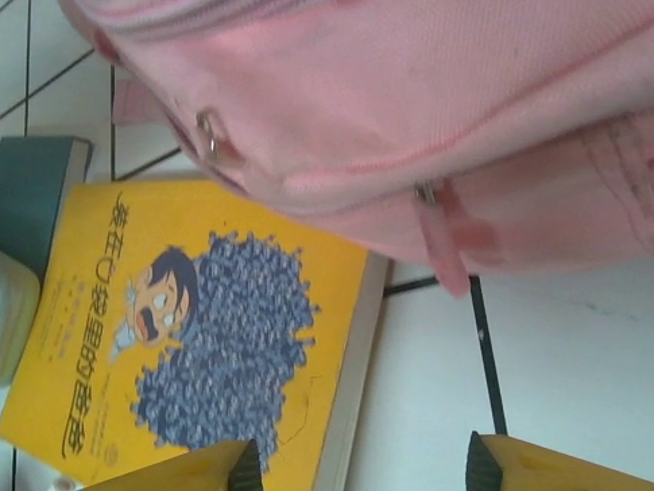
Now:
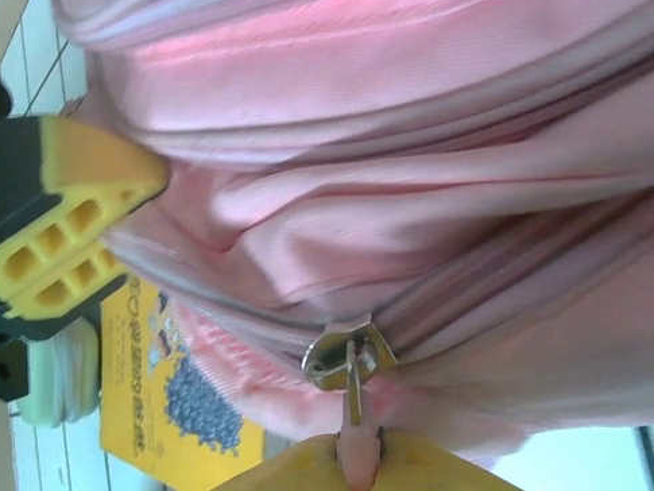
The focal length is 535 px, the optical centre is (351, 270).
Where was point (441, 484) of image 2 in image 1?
on the gripper
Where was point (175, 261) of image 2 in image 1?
moved
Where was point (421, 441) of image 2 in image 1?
on the gripper
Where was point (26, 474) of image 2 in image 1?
out of view
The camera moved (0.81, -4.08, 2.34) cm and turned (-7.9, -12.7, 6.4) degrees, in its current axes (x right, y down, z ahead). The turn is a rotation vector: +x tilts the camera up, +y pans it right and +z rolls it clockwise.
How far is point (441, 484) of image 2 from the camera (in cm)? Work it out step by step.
Match in image 1: it moves with the camera, so can't triangulate
Depth by eye ≈ 7.2 cm
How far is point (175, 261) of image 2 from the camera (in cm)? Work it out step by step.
Match in image 1: it moved, so can't triangulate
Depth by eye ≈ 14.7 cm
